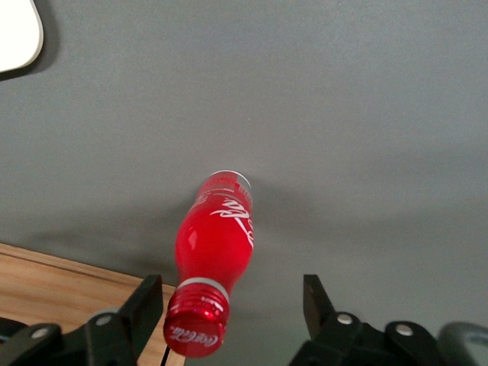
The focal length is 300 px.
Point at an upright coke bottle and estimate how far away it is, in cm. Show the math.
Pixel: (215, 245)
Endpoints: (175, 252), (242, 274)
Span in the image = √((242 - 175)² + (274 - 252)²) = 71 px
Physical span ≈ 4.0 cm
Depth = focal length · physical span / span in the image = 300 · 4.0 / 71 = 16.9 cm
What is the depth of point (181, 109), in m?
0.274
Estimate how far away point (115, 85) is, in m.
0.266
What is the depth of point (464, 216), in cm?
31.3
